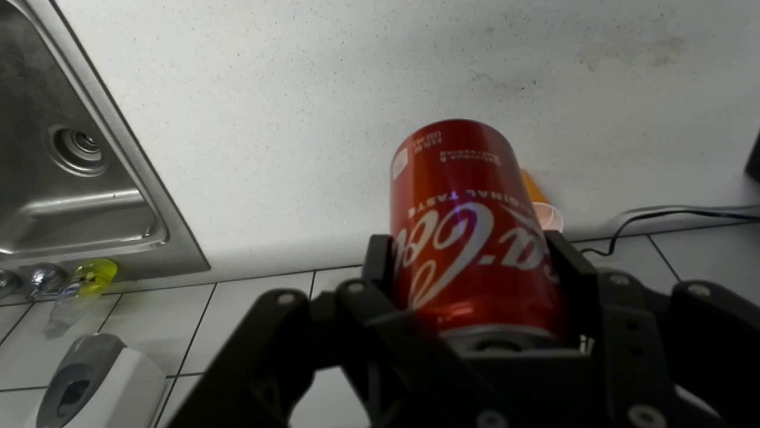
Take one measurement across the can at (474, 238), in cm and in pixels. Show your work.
Actual size: about 5.1 cm
Endpoints: (393, 256), (540, 224)
Size in pixels = sqrt((540 - 393)^2 + (256 - 224)^2) = 150 px
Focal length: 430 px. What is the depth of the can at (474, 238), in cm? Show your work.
Depth = focal length * actual size / size in pixels = 430 * 5.1 / 150 = 14.6 cm
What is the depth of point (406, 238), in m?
0.148
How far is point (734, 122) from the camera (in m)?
0.639
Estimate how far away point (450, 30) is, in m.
0.559
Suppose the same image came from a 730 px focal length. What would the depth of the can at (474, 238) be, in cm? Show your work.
Depth = focal length * actual size / size in pixels = 730 * 5.1 / 150 = 24.8 cm
